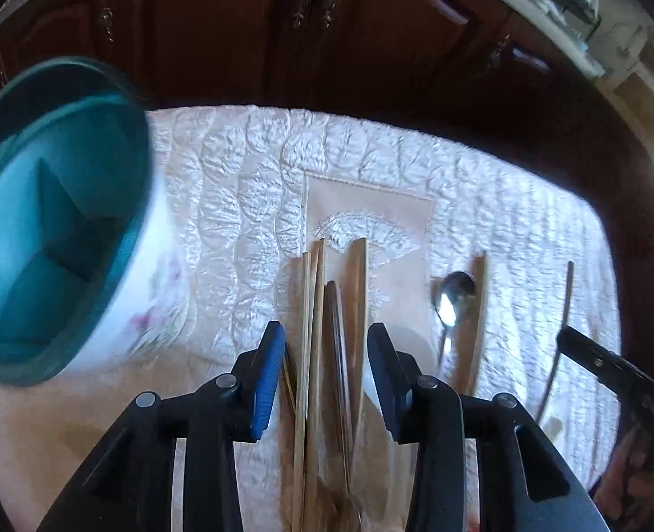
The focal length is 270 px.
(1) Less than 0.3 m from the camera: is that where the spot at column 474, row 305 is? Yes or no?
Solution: yes
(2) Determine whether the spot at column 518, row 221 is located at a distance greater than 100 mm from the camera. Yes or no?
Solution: yes
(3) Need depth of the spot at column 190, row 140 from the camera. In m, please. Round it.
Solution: The spot at column 190, row 140 sits about 0.16 m away.
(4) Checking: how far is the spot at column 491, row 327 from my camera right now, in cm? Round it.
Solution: The spot at column 491, row 327 sits about 20 cm away.
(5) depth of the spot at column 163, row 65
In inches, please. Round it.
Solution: It's 15 in away.
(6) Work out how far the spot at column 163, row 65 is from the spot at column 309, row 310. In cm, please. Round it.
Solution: 59 cm or so.
